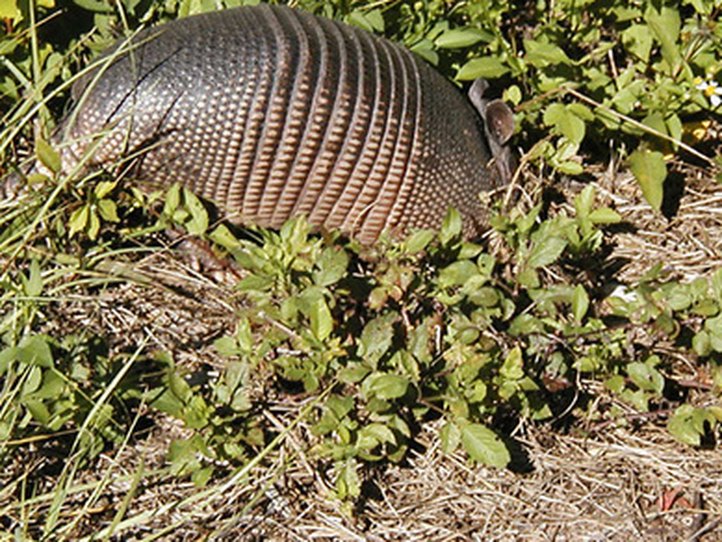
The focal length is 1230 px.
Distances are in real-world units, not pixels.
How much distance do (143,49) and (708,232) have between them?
1.98 meters

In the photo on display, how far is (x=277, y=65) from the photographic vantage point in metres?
4.01

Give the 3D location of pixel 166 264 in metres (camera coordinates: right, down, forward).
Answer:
(-0.63, -0.02, 3.96)

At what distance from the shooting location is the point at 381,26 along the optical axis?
4.31m

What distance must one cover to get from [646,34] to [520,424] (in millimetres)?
1451

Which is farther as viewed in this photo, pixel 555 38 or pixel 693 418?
pixel 555 38

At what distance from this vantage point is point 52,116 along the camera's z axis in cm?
422

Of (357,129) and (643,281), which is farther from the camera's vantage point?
(357,129)

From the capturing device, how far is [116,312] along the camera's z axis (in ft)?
12.2

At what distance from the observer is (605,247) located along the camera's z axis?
4124 mm

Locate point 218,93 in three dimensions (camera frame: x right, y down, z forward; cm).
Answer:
(-46, -58, 401)

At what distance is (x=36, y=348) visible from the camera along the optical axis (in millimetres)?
3096

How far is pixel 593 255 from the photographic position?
4.03 metres

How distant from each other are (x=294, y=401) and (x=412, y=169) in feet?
3.60

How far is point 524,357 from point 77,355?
126cm

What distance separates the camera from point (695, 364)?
357 cm

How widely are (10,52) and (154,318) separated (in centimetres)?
105

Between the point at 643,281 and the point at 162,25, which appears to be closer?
the point at 643,281

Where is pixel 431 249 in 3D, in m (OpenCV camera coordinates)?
(0.22, -0.07, 3.84)

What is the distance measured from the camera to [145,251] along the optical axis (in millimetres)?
3955

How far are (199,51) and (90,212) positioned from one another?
649mm
